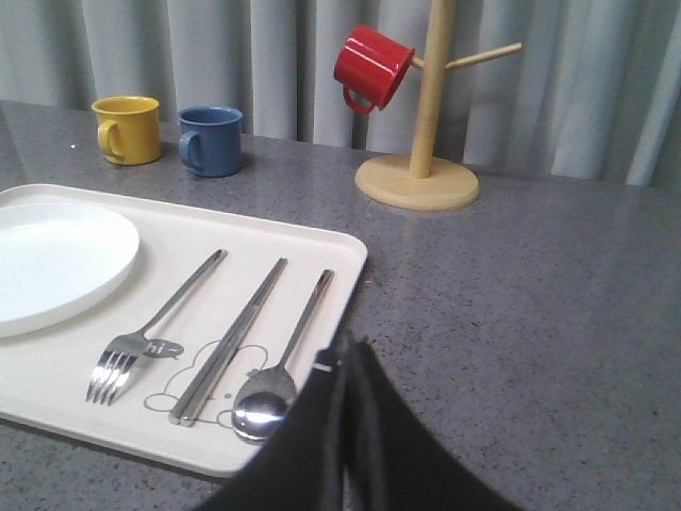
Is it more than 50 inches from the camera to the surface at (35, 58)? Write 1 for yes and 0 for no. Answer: 0
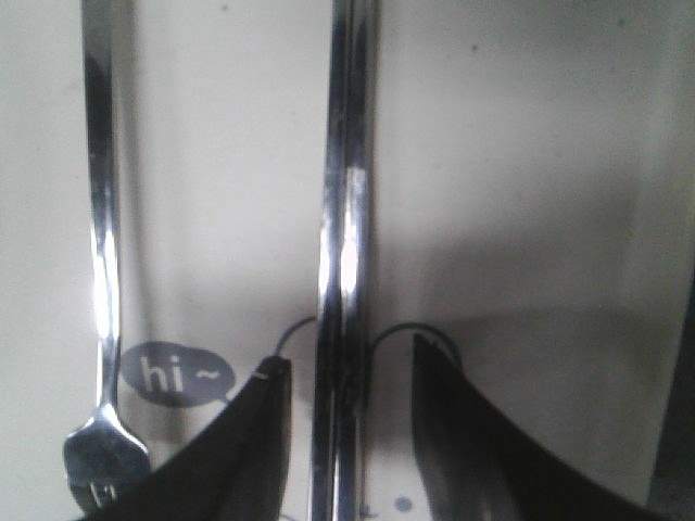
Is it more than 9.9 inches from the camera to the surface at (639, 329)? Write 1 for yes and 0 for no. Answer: 0
